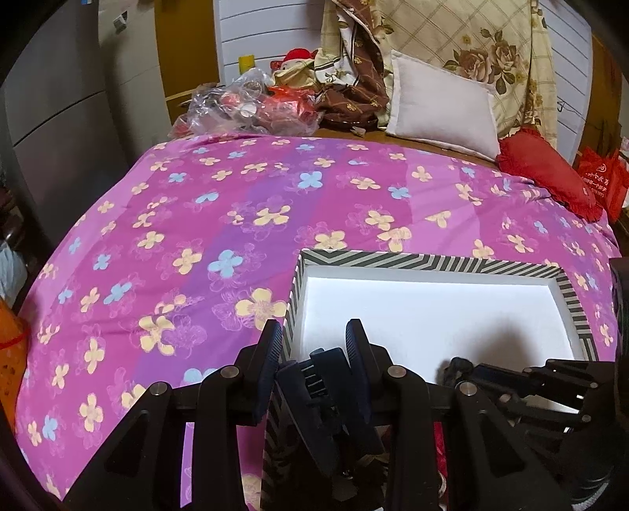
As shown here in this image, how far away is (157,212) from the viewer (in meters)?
0.322

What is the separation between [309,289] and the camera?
218mm

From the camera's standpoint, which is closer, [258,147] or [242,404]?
[242,404]

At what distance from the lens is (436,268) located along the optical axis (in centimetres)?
20.7

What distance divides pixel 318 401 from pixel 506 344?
19.2 cm

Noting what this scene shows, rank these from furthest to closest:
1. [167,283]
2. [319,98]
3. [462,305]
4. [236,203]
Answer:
[319,98], [236,203], [167,283], [462,305]

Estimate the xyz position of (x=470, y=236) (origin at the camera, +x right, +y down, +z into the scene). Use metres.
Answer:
(0.199, -0.036, 0.262)

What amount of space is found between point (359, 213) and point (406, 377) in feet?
0.836

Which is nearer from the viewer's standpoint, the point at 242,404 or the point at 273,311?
the point at 242,404

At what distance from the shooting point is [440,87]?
1.842 feet

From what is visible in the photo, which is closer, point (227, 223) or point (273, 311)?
point (273, 311)

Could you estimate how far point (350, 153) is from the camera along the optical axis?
0.439 metres

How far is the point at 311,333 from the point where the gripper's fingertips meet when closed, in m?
0.063

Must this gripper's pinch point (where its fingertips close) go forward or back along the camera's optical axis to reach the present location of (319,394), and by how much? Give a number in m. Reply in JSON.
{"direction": "back", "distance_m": 0.020}

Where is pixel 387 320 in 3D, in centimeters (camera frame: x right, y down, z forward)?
(6.2, 4.8, 19.6)

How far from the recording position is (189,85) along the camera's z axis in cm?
77.6

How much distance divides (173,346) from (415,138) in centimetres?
76.0

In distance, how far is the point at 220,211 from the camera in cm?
31.3

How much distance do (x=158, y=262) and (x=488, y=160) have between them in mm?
869

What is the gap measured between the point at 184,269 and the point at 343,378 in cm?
21.4

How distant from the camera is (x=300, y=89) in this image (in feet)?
2.076

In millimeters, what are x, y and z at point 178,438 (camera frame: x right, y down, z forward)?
(-44, 56, 54)

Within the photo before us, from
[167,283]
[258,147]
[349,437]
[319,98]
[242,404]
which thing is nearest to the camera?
[242,404]

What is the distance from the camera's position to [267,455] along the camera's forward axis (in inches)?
3.93

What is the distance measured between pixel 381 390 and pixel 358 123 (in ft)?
2.373

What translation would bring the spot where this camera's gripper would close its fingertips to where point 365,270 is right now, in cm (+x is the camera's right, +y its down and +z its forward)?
(4.6, -2.9, 8.5)

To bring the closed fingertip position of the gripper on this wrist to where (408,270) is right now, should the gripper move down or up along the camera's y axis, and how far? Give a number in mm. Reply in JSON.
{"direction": "up", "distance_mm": 29}
